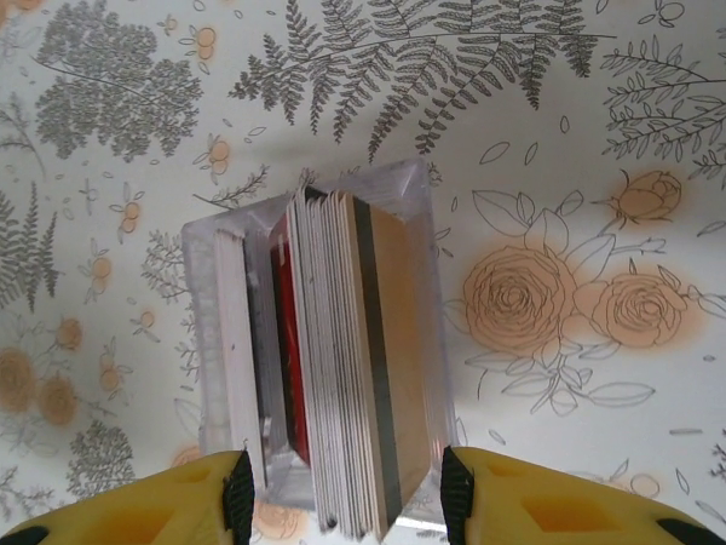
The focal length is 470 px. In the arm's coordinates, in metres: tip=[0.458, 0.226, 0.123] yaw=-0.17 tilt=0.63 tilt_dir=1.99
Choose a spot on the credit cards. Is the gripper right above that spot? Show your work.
Credit cards: at (341, 363)
Spot straight below the gripper: (386, 440)
Gap right in the picture ≈ -0.009 m
Gap up in the picture ≈ 0.020 m
Picture right, in the arm's axes = (cos(yaw), sin(yaw)) = (cos(-0.17), sin(-0.17)) = (0.986, -0.169)
Picture up, in the arm's axes = (-sin(yaw), cos(yaw)) = (0.169, 0.986)
Move = gap right · picture right + gap up · picture up = -0.009 · (0.986, -0.169) + 0.020 · (0.169, 0.986) = (-0.005, 0.021) m
New position = tip + move = (0.458, 0.226) + (-0.005, 0.021) = (0.453, 0.247) m
Length of the move = √((-0.005)² + 0.021²) = 0.022 m
Lined up (within 0.02 m)? 0.022 ≥ 0.02, so no
